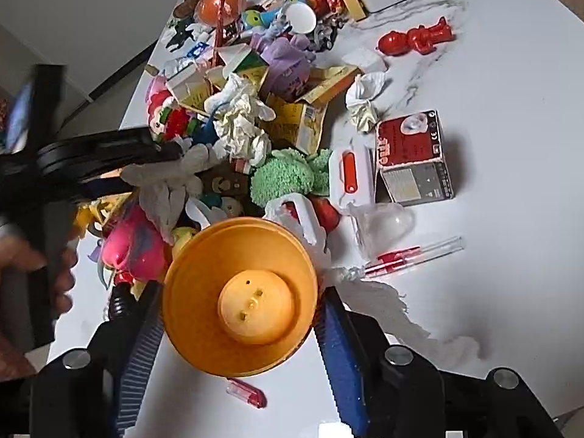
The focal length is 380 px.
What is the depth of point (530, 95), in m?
0.254
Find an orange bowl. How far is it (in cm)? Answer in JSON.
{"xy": [240, 297], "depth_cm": 11.9}
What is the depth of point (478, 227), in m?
0.237
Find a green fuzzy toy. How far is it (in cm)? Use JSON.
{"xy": [283, 175], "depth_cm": 32.9}
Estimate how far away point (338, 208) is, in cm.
31.2
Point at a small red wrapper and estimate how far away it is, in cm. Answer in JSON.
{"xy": [246, 393], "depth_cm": 27.9}
